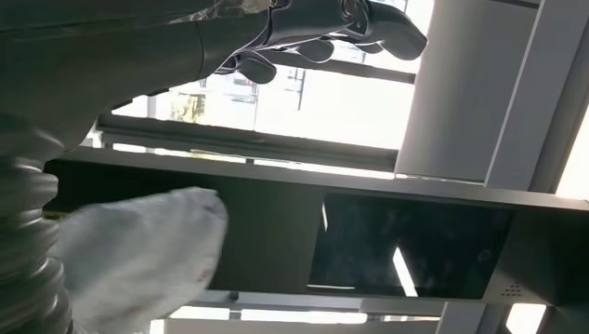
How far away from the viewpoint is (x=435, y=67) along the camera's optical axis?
1.76m

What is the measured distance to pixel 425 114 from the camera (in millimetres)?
1826

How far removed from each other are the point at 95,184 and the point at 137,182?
0.04 m

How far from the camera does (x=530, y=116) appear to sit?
1667 millimetres

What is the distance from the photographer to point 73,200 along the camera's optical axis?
0.38 metres

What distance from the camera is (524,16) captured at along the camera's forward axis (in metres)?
1.66

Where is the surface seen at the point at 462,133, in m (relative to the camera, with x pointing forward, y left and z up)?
(1.842, -0.796, 0.158)

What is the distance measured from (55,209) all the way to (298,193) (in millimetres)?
226

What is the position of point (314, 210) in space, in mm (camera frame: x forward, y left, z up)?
(398, -20, -43)

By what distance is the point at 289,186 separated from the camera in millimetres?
387

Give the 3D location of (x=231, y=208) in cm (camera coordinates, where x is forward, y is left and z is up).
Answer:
(39.3, 6.0, -4.0)

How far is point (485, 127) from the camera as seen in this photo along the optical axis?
1827mm

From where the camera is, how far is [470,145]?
185.8cm

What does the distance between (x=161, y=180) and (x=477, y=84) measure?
1735mm

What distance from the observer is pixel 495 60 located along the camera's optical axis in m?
1.73
